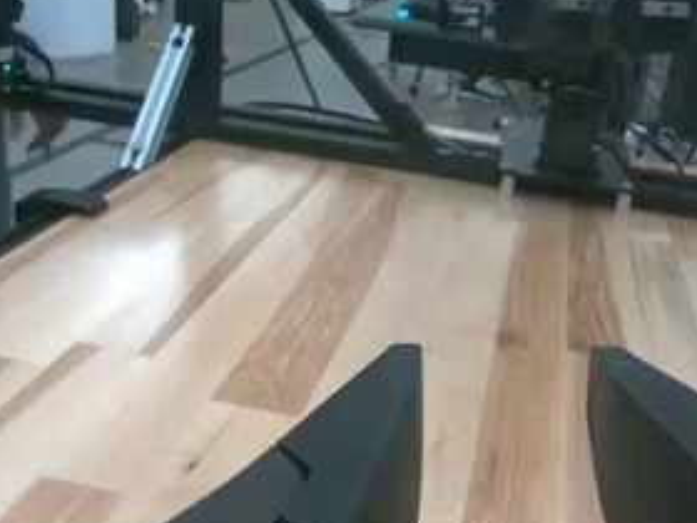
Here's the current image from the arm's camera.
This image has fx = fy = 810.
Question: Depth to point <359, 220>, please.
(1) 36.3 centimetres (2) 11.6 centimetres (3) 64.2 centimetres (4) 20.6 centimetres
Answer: 3

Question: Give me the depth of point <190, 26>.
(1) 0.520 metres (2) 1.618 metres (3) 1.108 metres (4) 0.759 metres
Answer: 4

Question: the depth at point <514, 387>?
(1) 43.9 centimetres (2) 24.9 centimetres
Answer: 1

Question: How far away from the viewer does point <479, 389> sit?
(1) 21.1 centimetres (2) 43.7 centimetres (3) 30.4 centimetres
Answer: 2

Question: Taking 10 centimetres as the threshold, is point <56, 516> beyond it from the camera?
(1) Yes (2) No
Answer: 1

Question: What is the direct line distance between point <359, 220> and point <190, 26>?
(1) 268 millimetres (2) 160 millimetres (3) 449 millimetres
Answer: 1

